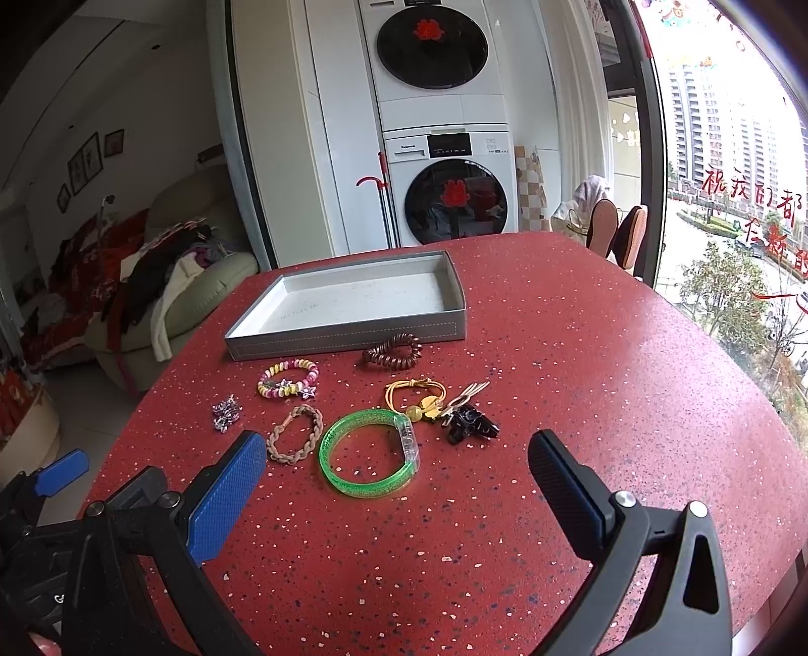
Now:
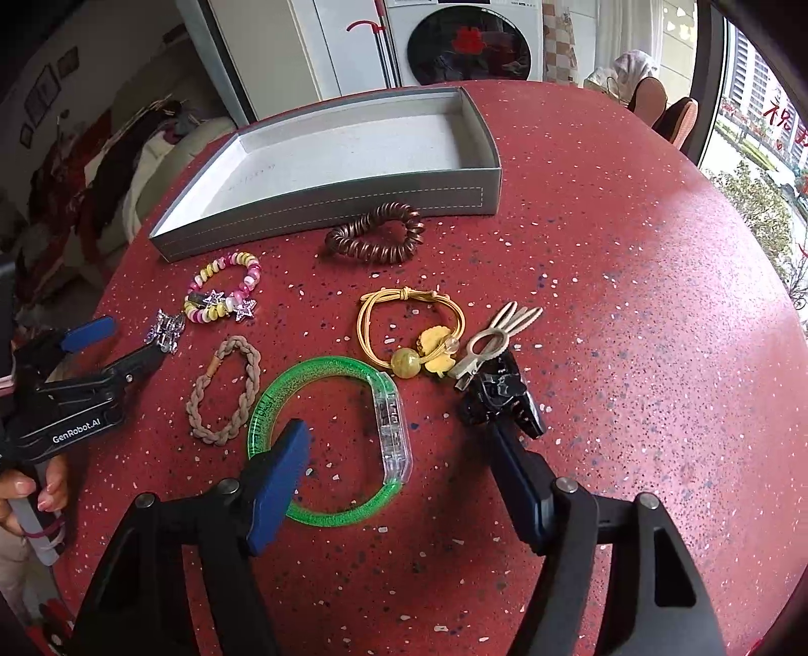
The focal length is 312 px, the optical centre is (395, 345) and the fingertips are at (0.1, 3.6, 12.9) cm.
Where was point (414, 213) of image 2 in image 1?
[416, 339]
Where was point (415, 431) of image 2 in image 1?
[421, 447]
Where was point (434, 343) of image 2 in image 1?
[429, 403]
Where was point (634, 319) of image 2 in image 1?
[553, 382]
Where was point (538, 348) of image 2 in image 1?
[489, 403]
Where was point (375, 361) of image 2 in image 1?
[396, 412]
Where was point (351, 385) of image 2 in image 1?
[382, 428]
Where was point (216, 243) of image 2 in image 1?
[277, 353]
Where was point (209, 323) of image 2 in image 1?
[282, 398]
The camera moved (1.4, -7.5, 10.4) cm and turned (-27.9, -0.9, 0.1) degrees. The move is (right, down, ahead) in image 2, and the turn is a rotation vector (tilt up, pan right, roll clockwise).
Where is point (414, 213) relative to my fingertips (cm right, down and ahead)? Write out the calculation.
In image 1: (416, 339)
Lens distortion: too large to triangulate
Depth ≈ 16.5 cm
Right of the camera ≈ 1.1 cm
Down from the camera ≈ -7.5 cm
Offset = (right, down, depth) - fingertips = (1.1, -7.5, 16.5) - (0.1, 3.6, 12.9) = (1.0, -11.1, 3.6) cm
Would closing now pinch that exact spot? no
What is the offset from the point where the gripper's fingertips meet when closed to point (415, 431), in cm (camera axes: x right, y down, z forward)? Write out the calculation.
In image 1: (421, 447)
Lens distortion: small
Corrected for the turn = (421, 447) rotated by (27.9, 0.9, -0.1) degrees = (425, 291)
Parallax in y = 291 - 431 = -140 px
Pixels from centre = 291 - 345 = -54 px
Depth = (focal length · move down - pixels from centre · move ahead) / parallax = (312 · (-7.5) - (-54) · 10.4) / (-140) = (-2340 - (-561.6)) / (-140) = -1778.4 / (-140) = 12.7 cm
Right of the camera = (x - centre x) · depth / focal length = (415 - 395) · 12.7 / 312 = 0.8 cm
Down from the camera = (y - centre y) · depth / focal length = (431 - 345) · 12.7 / 312 = 3.5 cm
Offset = (right, down, depth) - fingertips = (0.8, 3.5, 12.7) - (0.1, 3.6, 12.9) = (0.7, -0.1, -0.2) cm
Would closing now pinch that exact spot? yes
